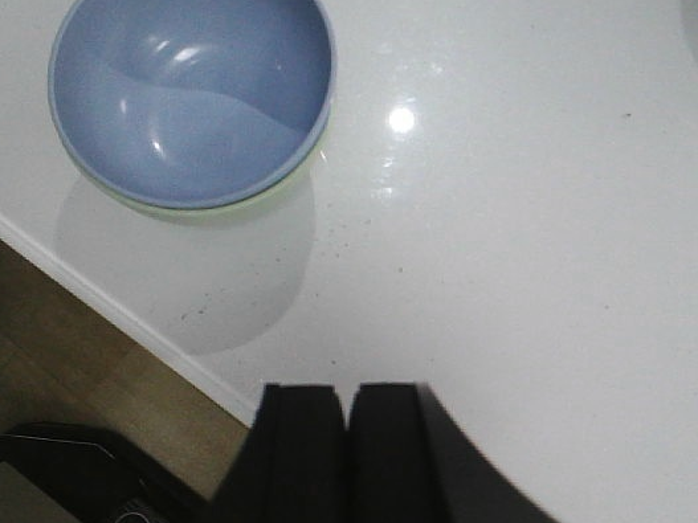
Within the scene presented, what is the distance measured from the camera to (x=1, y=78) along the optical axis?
0.374 m

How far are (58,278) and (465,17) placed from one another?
11.12 inches

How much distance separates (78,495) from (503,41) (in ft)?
2.738

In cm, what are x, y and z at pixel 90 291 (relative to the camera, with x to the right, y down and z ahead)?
(-13.3, 1.6, 33.5)

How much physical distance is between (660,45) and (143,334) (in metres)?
0.348

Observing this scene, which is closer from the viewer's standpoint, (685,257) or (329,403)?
(329,403)

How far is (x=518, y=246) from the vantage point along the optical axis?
0.354 meters

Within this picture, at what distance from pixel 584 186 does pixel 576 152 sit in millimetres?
21

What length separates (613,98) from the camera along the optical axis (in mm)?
391

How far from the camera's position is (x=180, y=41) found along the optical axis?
347 millimetres

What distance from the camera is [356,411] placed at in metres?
0.104

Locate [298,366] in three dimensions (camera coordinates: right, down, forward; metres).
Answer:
(-0.025, 0.052, 0.326)

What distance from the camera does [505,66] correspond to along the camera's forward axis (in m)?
0.395

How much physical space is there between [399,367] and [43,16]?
29.6 centimetres

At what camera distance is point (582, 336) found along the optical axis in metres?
0.339

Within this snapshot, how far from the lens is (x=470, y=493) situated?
82 millimetres

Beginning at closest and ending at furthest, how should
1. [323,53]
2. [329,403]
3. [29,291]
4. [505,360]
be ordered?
[329,403]
[323,53]
[505,360]
[29,291]

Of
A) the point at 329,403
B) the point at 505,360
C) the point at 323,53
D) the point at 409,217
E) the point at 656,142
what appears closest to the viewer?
the point at 329,403

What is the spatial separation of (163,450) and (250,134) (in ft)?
2.699

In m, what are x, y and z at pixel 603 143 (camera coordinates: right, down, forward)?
(0.146, -0.068, 0.379)

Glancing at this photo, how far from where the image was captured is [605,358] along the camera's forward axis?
0.336 meters

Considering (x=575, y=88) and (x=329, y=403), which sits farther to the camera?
(x=575, y=88)

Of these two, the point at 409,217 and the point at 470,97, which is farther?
the point at 470,97
